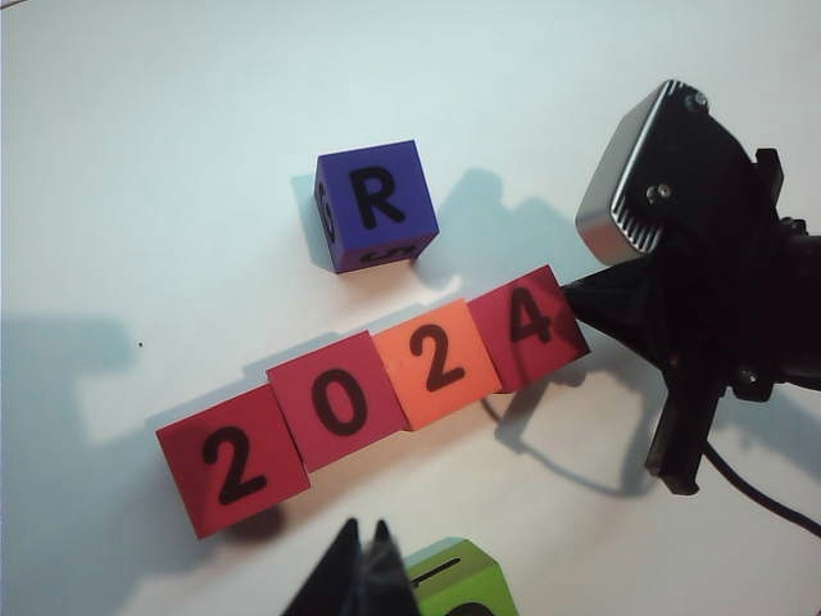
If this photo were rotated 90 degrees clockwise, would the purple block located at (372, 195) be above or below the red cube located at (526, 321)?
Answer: above
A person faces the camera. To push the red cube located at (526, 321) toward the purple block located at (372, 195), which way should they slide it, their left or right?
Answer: right
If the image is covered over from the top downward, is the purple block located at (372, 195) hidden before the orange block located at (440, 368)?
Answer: yes
